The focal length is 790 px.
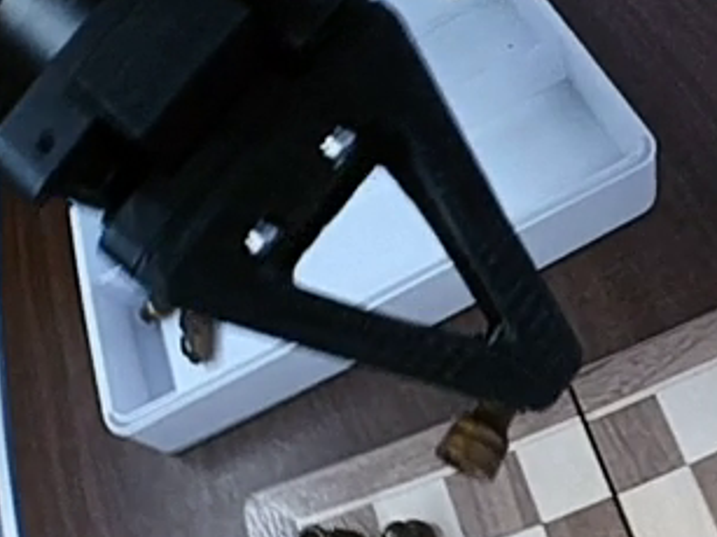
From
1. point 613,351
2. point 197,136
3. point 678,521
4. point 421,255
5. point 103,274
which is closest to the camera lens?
point 197,136

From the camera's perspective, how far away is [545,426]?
11.44 inches

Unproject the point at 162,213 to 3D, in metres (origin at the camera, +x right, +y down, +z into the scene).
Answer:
(-0.034, -0.009, 0.134)

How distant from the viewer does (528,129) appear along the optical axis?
37.6 centimetres

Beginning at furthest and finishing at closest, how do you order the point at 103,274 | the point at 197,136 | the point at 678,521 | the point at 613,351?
the point at 103,274 > the point at 613,351 > the point at 678,521 > the point at 197,136

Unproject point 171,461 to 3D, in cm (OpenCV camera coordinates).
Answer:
(-9.1, 9.3, 37.0)

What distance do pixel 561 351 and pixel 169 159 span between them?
8.2cm

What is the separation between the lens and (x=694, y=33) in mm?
371

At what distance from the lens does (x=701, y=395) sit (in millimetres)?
274

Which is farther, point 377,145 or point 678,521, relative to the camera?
point 678,521

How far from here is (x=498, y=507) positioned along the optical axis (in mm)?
284

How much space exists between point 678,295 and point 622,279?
0.03 m

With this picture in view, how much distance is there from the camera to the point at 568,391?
0.29 meters

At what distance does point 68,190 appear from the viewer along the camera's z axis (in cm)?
12.3

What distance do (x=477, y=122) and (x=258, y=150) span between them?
0.27 m

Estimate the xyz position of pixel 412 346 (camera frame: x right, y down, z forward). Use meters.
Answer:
(0.010, 0.015, 0.147)

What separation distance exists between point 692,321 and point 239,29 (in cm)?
23.2

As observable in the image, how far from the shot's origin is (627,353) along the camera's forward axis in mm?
292

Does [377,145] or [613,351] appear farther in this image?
[613,351]

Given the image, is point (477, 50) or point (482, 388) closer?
point (482, 388)

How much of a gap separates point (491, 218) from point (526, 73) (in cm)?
26.7

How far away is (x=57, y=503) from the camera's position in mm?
382

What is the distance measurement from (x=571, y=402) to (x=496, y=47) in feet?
0.67
